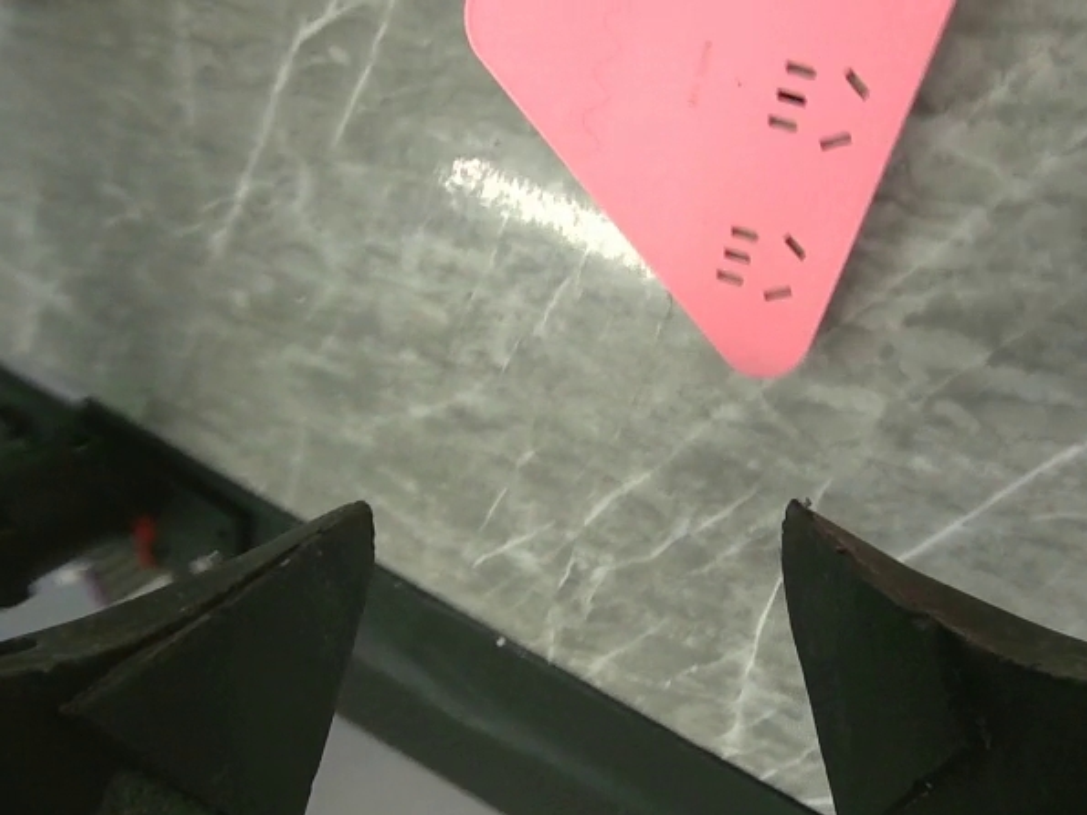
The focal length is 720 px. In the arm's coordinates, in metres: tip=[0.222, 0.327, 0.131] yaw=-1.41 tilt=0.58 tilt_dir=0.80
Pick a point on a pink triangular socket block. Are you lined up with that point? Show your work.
Pink triangular socket block: at (728, 128)
Where the gripper would land: (712, 358)
Offset right in the picture ≈ 0.009 m
Offset up in the picture ≈ 0.075 m
Picture right, in the arm's axes = (cos(yaw), sin(yaw)) = (cos(-1.41), sin(-1.41)) = (0.160, -0.987)
Picture up, in the arm's axes = (-sin(yaw), cos(yaw)) = (0.987, 0.160)
Move = offset right * picture right + offset up * picture up = 0.009 * (0.160, -0.987) + 0.075 * (0.987, 0.160) = (0.075, 0.003) m
Target = tip + move = (0.222, 0.327) + (0.075, 0.003) = (0.297, 0.330) m
Distance to move = sqrt(0.075^2 + 0.003^2) = 0.075 m
Lined up (within 0.02 m)? 0.075 >= 0.02, so no
